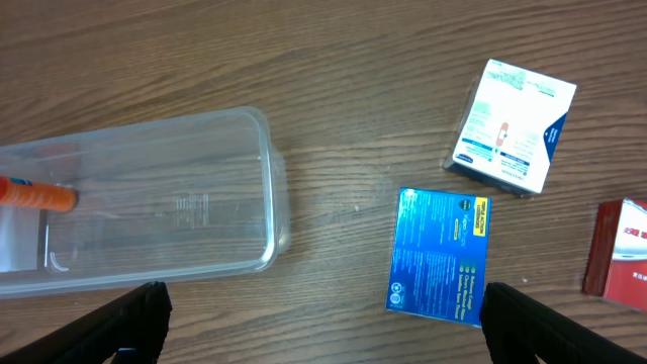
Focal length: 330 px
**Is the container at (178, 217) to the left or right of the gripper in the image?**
left

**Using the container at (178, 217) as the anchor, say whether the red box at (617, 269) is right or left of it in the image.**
right

